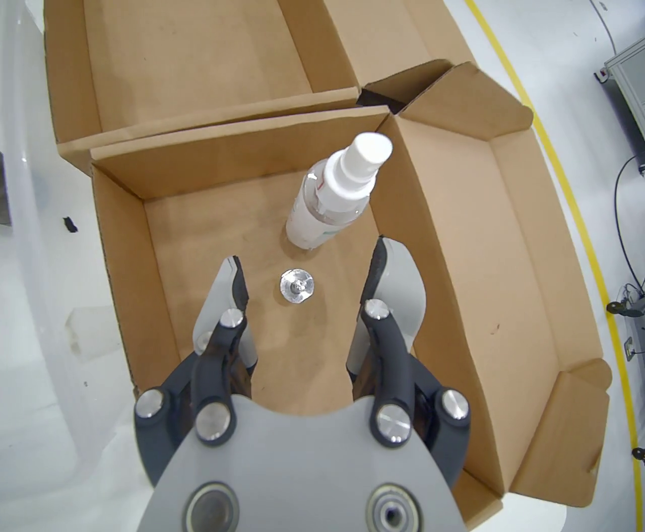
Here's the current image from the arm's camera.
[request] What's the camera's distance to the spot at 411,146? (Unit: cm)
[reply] 18.9 centimeters.
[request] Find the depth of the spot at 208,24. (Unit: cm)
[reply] 23.6 centimeters.
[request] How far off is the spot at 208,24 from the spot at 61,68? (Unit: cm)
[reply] 15.3 centimeters.
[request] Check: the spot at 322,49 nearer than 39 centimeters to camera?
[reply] Yes.
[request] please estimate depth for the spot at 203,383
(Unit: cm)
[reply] 6.7 centimeters.
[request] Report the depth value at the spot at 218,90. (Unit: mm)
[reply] 230 millimeters.
